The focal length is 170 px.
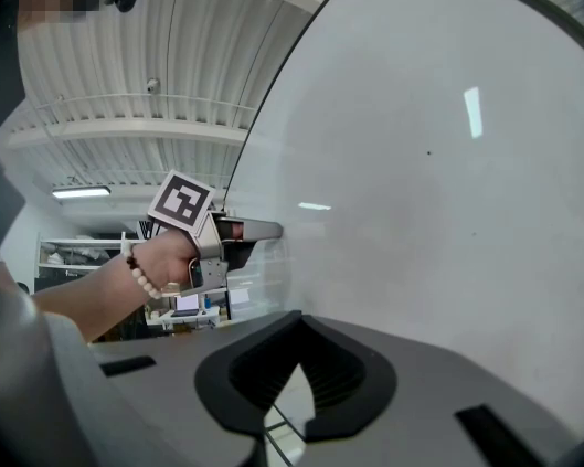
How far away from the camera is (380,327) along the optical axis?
129 millimetres

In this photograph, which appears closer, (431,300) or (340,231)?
(431,300)

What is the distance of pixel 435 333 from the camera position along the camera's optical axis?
8.7 cm

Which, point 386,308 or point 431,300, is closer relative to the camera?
point 431,300

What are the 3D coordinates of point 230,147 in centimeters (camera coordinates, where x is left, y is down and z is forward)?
(87.8, -119.5, 210.9)

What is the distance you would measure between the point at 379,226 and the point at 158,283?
0.881 ft

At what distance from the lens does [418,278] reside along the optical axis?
0.337 feet

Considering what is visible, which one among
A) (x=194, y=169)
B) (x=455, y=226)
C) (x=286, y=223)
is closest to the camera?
(x=455, y=226)

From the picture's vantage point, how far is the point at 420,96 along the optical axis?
0.087 m

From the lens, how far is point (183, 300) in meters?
2.082

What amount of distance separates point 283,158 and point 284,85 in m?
0.195

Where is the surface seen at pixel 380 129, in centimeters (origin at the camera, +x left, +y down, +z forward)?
(-8.0, -9.4, 12.4)

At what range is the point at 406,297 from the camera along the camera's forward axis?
11.0cm

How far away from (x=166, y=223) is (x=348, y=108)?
249 millimetres

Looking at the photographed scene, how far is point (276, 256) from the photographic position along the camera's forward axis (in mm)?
316

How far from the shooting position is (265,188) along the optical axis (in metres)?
0.368

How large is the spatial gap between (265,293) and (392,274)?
1.013 ft
